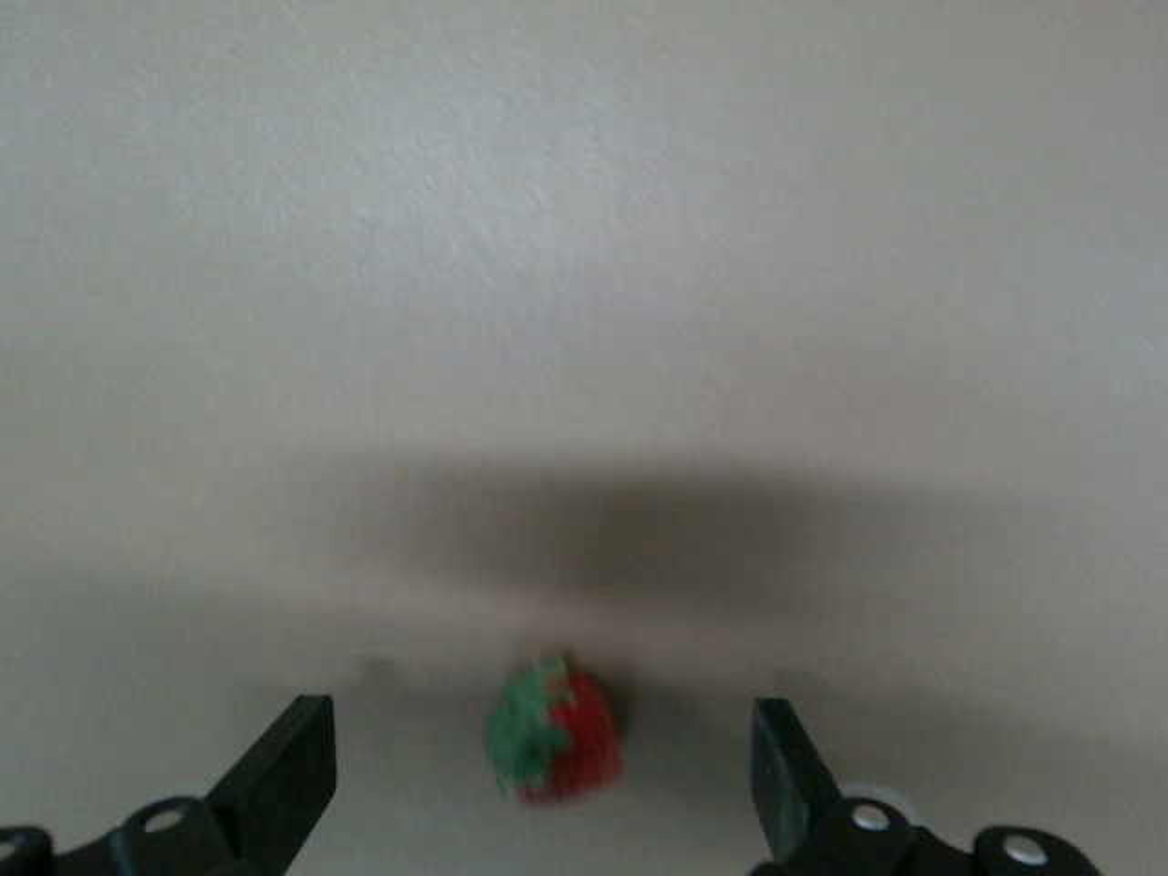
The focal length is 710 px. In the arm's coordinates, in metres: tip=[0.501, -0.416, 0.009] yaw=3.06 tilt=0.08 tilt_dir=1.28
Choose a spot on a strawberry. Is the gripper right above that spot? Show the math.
Strawberry: at (550, 738)
Spot straight below the gripper: (545, 713)
Offset right in the picture: about 0.001 m
Offset up in the picture: about -0.004 m
Picture right, in the arm's axes = (cos(yaw), sin(yaw)) = (cos(3.06), sin(3.06)) = (-0.997, 0.082)
Picture up, in the arm's axes = (-sin(yaw), cos(yaw)) = (-0.082, -0.997)
Move = offset right * picture right + offset up * picture up = 0.001 * (-0.997, 0.082) + (-0.004) * (-0.082, -0.997) = (-0.001, 0.004) m
Goal = tip + move = (0.501, -0.416) + (-0.001, 0.004) = (0.500, -0.412) m
Length of the move = sqrt((-0.001)^2 + 0.004^2) = 0.004 m
Lined up (within 0.02 m)? 0.004 < 0.02, so yes
